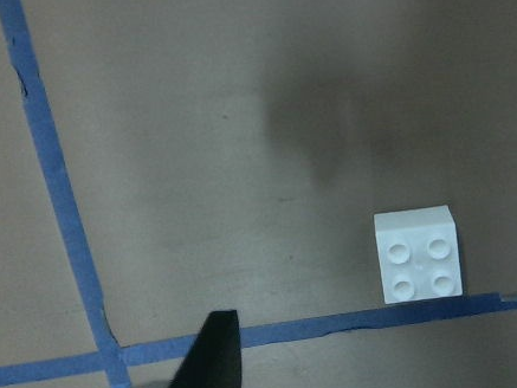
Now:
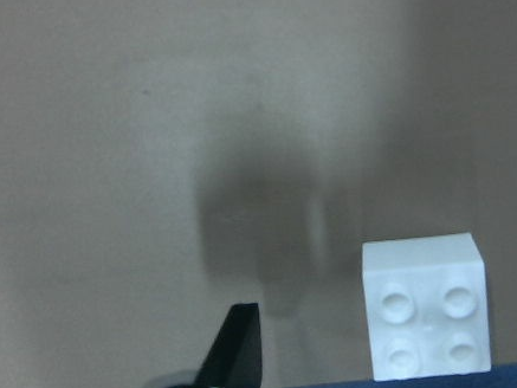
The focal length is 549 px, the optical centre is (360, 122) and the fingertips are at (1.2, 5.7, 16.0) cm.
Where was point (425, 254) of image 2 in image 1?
[416, 219]
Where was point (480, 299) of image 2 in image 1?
[453, 247]
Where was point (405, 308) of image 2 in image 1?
[404, 254]
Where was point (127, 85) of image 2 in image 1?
[212, 113]
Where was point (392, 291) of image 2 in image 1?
[395, 243]
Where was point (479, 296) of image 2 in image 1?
[452, 245]
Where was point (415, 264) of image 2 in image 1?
[410, 226]
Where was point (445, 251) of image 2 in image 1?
[429, 217]
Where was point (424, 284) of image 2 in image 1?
[416, 238]
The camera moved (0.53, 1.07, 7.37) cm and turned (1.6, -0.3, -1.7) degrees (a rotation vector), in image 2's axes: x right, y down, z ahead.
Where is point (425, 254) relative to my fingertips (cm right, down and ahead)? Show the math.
In image 1: (416, 219)
Lens distortion: small
Corrected for the turn = (416, 219) rotated by (-1.6, 0.3, 1.7) degrees = (416, 237)
Disparity in y = 237 - 254 = -17 px
Pixels from centre = 237 - 122 = 115 px
Depth = (focal length * move down - pixels from centre * move ahead) / disparity = (549 * 1.07 - 115 * 7.37) / (-17) = (587.43 - 847.55) / (-17) = -260.12 / (-17) = 15.3 cm
Right of the camera = (x - centre x) * depth / focal length = (425 - 360) * 15.3 / 549 = 1.8 cm
Down from the camera = (y - centre y) * depth / focal length = (254 - 122) * 15.3 / 549 = 3.7 cm
From the fingertips = (right, down, depth) - fingertips = (1.8, 3.7, 15.3) - (1.2, 5.7, 16.0) = (0.6, -2.0, -0.7) cm
Between the fingers? no
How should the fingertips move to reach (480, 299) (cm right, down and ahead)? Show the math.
In image 1: (453, 247)
Lens distortion: small
Corrected for the turn = (453, 247) rotated by (-1.6, 0.3, 1.7) degrees = (453, 266)
Disparity in y = 266 - 299 = -33 px
Pixels from centre = 266 - 122 = 144 px
Depth = (focal length * move down - pixels from centre * move ahead) / disparity = (549 * 1.07 - 144 * 7.37) / (-33) = (587.43 - 1061.28) / (-33) = -473.85 / (-33) = 14.4 cm
Right of the camera = (x - centre x) * depth / focal length = (480 - 360) * 14.4 / 549 = 3.1 cm
Down from the camera = (y - centre y) * depth / focal length = (299 - 122) * 14.4 / 549 = 4.6 cm
From the fingertips = (right, down, depth) - fingertips = (3.1, 4.6, 14.4) - (1.2, 5.7, 16.0) = (1.9, -1.1, -1.6) cm
Between the fingers? maybe
